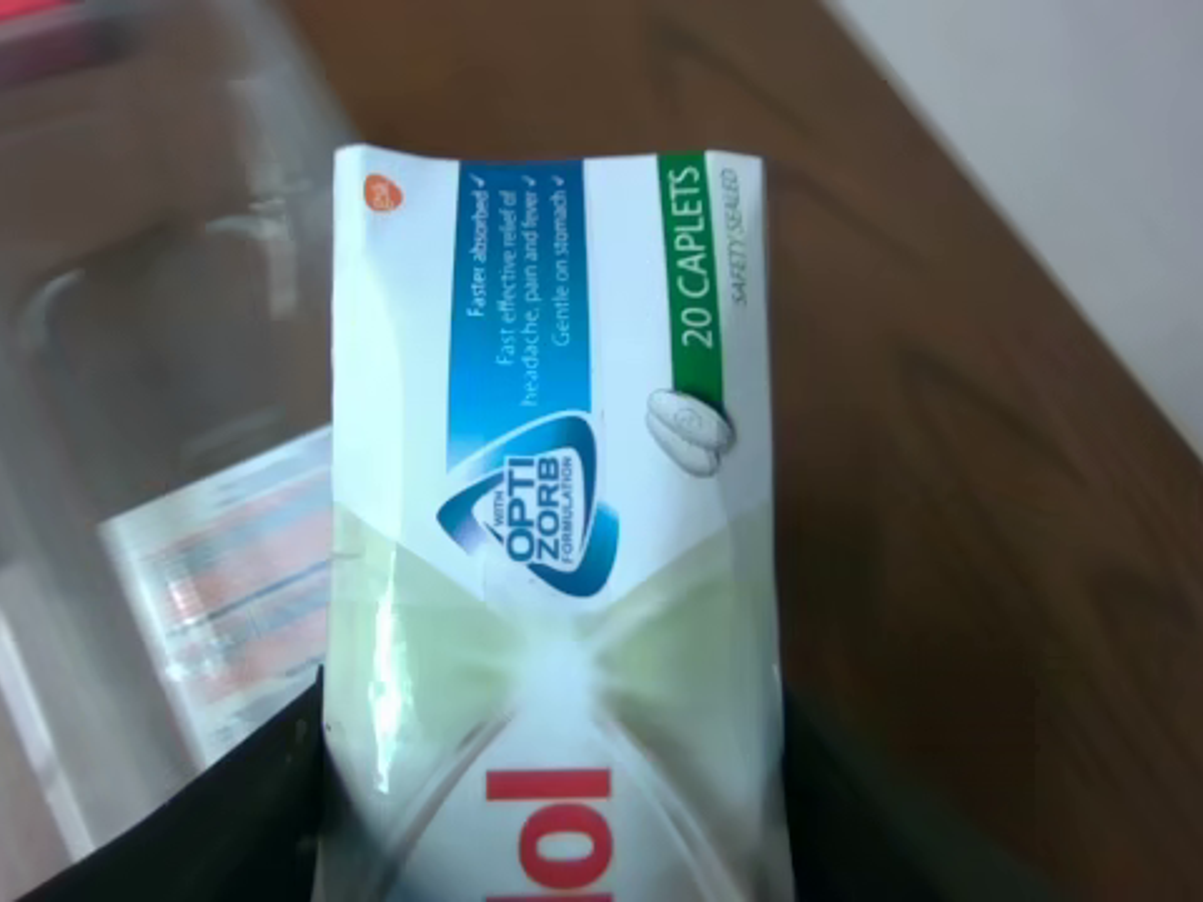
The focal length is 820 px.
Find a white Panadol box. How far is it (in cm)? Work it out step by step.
Pixel: (557, 730)
Edge pixels: (337, 524), (770, 524)
Span in pixels = 770 − 337 = 433 px
Real span ≈ 4.3 cm
Depth = focal length × real span ÷ span in pixels = 820 × 4.3 ÷ 433 = 8.1 cm
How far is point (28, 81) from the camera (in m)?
0.328
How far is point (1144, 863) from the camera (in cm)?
32.3
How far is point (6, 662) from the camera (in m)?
0.269
